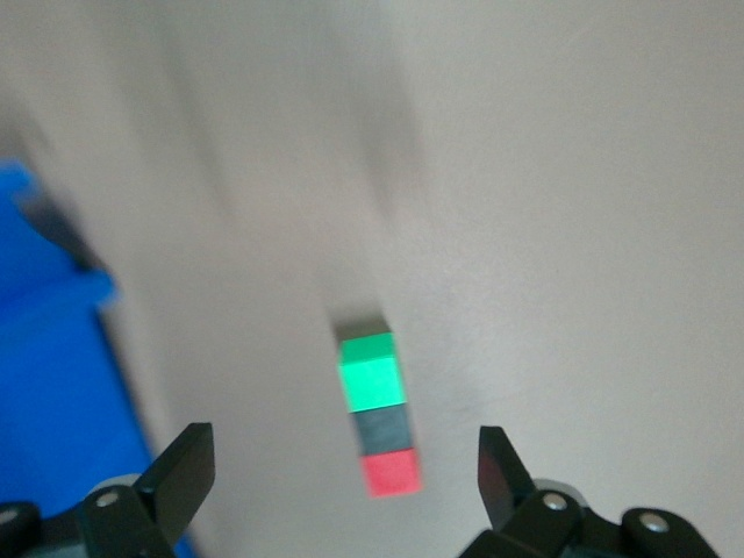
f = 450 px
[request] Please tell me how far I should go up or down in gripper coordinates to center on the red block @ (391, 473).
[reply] down: 7.5 centimeters
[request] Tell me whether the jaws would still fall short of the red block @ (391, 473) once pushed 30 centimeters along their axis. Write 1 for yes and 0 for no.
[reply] 0
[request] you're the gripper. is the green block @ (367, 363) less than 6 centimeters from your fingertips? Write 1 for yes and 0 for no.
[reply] 0
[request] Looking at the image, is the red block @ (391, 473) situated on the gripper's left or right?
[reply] right
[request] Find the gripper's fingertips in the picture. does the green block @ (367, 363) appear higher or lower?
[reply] higher
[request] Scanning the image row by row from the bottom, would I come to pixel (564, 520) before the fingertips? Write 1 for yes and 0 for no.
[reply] 1
